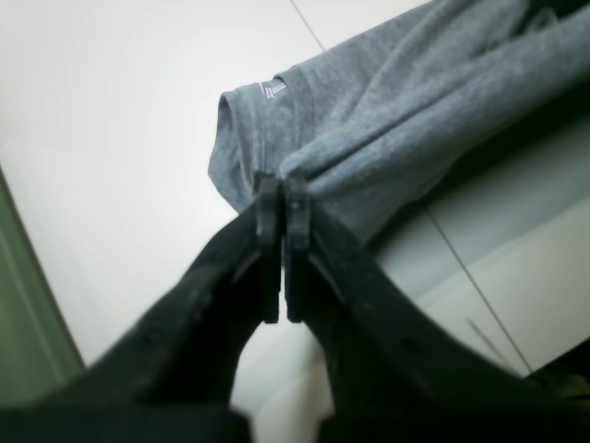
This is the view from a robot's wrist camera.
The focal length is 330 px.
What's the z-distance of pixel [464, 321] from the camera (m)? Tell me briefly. Around 0.256 m.
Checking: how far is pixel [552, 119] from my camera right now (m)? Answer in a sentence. It's about 0.268 m away.
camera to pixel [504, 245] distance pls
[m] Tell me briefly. Estimated at 0.261 m.
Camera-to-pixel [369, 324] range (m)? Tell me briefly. Somewhere near 0.062 m.
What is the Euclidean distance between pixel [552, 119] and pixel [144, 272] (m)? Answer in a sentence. It comes to 0.352 m.
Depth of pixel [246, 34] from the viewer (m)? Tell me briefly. 0.296 m or so.
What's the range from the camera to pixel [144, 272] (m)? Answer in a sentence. I'd estimate 0.275 m.
